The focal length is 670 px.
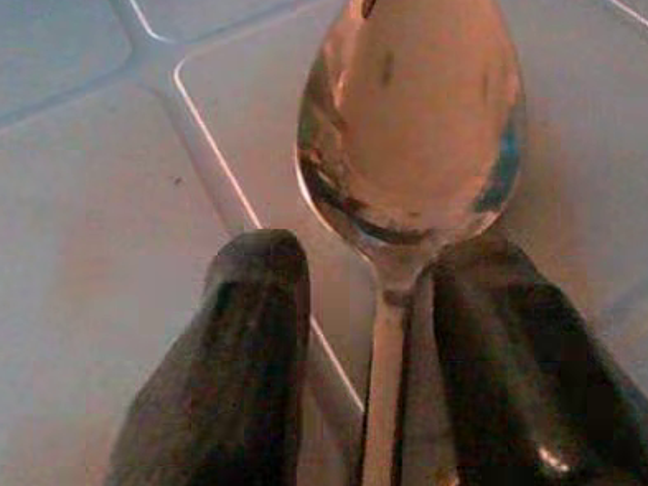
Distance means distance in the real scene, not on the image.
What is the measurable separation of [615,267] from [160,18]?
0.12 metres

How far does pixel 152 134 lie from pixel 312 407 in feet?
0.24

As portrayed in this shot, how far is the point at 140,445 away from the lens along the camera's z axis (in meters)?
0.06

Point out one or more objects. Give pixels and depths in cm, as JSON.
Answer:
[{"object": "spoon", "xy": [411, 107], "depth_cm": 12.0}]

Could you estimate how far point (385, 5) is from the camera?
0.13 m

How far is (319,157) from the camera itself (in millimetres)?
118

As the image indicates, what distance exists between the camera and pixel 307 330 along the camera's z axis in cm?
8.8

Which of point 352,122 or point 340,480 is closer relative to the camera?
point 340,480

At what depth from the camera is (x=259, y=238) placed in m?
0.09

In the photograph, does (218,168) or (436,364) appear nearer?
(436,364)

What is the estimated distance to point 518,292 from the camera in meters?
0.08

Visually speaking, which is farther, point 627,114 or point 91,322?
point 627,114

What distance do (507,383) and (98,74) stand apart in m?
0.13

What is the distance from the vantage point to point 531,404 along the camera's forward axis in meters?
0.07

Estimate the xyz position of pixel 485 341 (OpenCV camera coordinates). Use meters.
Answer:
(0.018, 0.011, 0.074)

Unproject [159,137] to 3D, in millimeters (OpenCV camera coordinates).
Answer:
(-36, -23, 141)

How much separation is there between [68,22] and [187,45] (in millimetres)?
36

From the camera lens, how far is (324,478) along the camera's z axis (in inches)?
3.61
